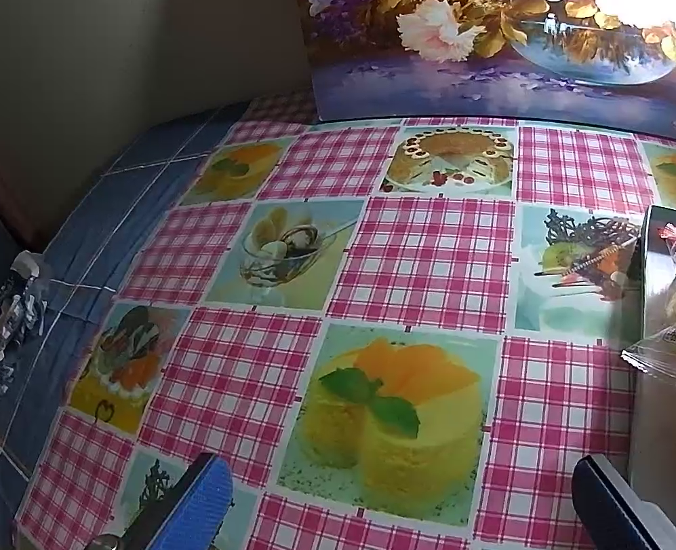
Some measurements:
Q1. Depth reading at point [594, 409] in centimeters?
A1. About 19.0 centimeters from the camera.

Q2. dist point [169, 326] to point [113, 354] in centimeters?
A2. My estimate is 6.9 centimeters.

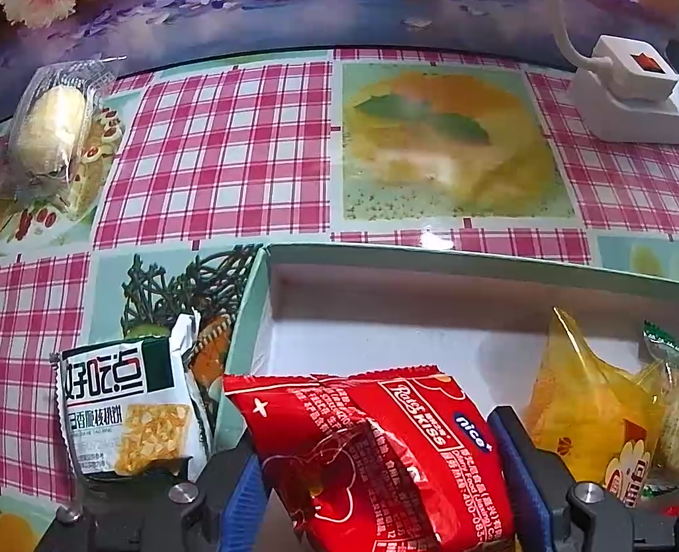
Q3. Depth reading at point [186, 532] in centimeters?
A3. About 6.3 centimeters from the camera.

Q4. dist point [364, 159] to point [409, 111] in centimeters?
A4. My estimate is 4.3 centimeters.

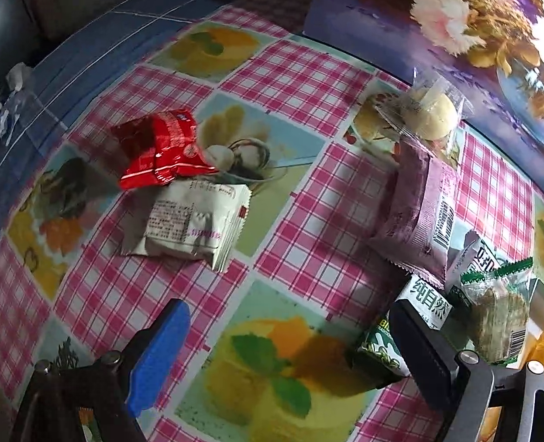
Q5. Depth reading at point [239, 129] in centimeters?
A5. About 21.8 centimeters from the camera.

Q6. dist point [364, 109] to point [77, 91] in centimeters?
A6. My estimate is 34.3 centimeters.

